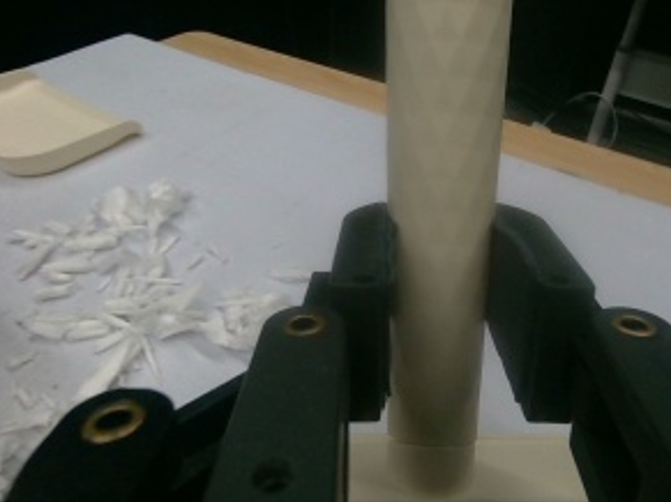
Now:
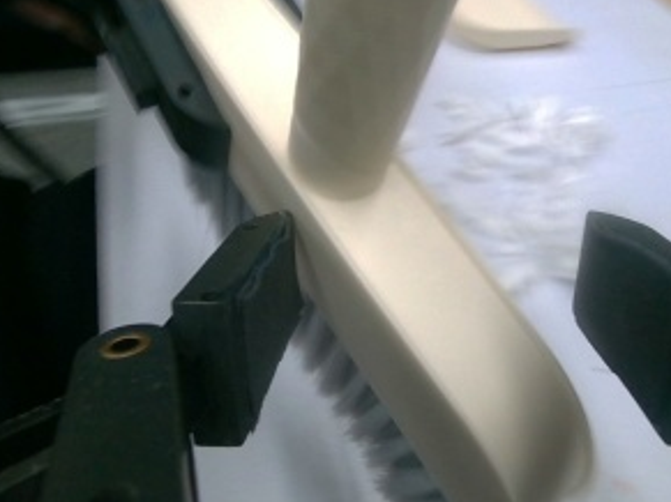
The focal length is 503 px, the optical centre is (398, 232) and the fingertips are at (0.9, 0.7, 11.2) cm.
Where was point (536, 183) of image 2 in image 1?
[127, 266]
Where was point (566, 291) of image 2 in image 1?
[182, 343]
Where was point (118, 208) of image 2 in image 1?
out of view
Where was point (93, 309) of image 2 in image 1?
out of view
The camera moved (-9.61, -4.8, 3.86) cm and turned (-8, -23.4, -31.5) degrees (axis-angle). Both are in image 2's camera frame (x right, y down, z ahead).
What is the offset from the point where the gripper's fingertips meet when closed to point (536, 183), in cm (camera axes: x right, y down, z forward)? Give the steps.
In image 1: (127, 266)
Lens distortion: small
With the camera's turn undone = (127, 266) rotated by (8, 23.4, 31.5) degrees = (381, 118)
Parallax in x = 381 - 536 = -155 px
Pixels from centre = 381 - 398 = -17 px
Depth = (focal length * move right - pixels from centre * move ahead) / parallax = (503 * (-9.61) - (-17) * 3.86) / (-155) = (-4833.83 - (-65.62)) / (-155) = -4768.21 / (-155) = 30.8 cm
Right of the camera = (x - centre x) * depth / focal length = (536 - 398) * 30.8 / 503 = 8.5 cm
Down from the camera = (y - centre y) * depth / focal length = (183 - 232) * 30.8 / 503 = -3.0 cm
From the fingertips = (right, down, depth) - fingertips = (8.5, -3.0, 30.8) - (0.9, 0.7, 11.2) = (7.6, -3.7, 19.6) cm
Between the fingers? no
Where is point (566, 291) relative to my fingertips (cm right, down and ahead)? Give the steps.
In image 1: (182, 343)
Lens distortion: small
With the camera's turn undone = (182, 343) rotated by (8, 23.4, 31.5) degrees = (386, 203)
Parallax in x = 386 - 566 = -180 px
Pixels from centre = 386 - 398 = -12 px
Depth = (focal length * move right - pixels from centre * move ahead) / parallax = (503 * (-9.61) - (-12) * 3.86) / (-180) = (-4833.83 - (-46.32)) / (-180) = -4787.51 / (-180) = 26.6 cm
Right of the camera = (x - centre x) * depth / focal length = (566 - 398) * 26.6 / 503 = 8.9 cm
Down from the camera = (y - centre y) * depth / focal length = (291 - 232) * 26.6 / 503 = 3.1 cm
From the fingertips = (right, down, depth) - fingertips = (8.9, 3.1, 26.6) - (0.9, 0.7, 11.2) = (8.0, 2.4, 15.4) cm
Between the fingers? no
